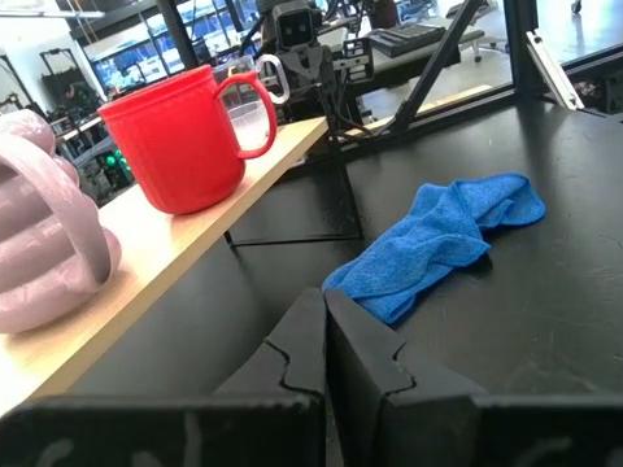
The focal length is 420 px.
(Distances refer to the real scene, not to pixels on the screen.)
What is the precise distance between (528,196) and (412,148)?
28.6 centimetres

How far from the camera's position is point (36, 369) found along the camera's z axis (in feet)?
0.629

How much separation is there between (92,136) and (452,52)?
17.326 ft

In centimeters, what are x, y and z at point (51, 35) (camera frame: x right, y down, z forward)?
(-264.6, -201.5, 408.6)

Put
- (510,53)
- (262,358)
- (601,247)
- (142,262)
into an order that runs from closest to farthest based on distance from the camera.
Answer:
(262,358) → (142,262) → (601,247) → (510,53)

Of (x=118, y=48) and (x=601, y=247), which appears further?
(x=118, y=48)

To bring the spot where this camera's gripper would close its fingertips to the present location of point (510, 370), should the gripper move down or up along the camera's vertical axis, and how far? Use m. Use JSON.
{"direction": "down", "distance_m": 0.071}

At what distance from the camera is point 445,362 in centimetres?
30.7

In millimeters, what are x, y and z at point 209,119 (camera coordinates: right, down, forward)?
(-71, -78, 286)

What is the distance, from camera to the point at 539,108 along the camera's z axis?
0.664 meters

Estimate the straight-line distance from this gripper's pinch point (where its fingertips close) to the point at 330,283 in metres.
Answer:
0.290

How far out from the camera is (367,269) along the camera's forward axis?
1.295 feet

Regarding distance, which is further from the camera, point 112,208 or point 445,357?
point 112,208

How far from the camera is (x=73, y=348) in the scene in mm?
199

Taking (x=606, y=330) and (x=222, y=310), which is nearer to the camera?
(x=606, y=330)

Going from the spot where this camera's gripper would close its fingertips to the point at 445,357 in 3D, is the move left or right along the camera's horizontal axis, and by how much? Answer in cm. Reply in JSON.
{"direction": "right", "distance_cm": 9.5}

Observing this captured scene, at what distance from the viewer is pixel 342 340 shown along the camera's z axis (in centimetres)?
8.0

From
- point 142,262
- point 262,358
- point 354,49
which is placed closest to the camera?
point 262,358

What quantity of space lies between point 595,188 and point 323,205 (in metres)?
0.322

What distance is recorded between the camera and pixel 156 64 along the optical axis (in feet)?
14.921

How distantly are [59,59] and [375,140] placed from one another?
4.653 meters

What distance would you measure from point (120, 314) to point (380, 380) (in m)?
0.195

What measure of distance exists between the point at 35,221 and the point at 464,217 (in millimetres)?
360

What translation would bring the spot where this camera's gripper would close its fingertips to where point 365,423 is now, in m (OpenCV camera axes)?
(0.006, 0.011, -0.041)

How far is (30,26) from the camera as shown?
3985mm

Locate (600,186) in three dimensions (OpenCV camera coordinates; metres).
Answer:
(0.287, -0.047, 0.434)

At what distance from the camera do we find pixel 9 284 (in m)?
0.204
